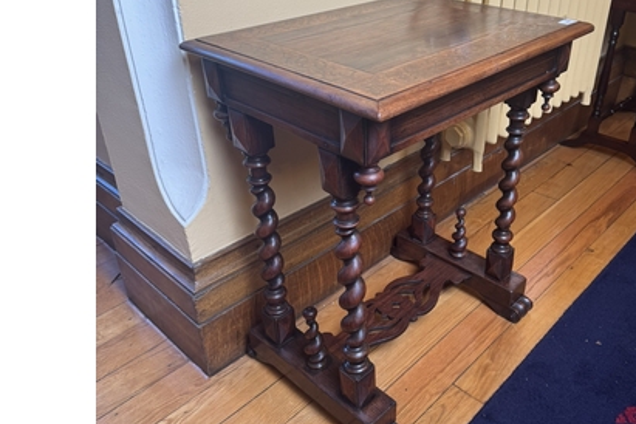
**Question:** Before I go further, how long is the table top at pixel [389, 50], in feet? Tell me briefly.
**Answer:** Around 2.4 ft, longest side.

**Question:** how far is the table top at pixel [389, 50] from the table foot at pixel [328, 390] in real life
(Unit: feet) Tell me briefly.
**Answer:** Around 2.3 ft.

**Question:** Which is closer: the table top at pixel [389, 50], the table foot at pixel [328, 390]? Tell me briefly.
**Answer:** the table top

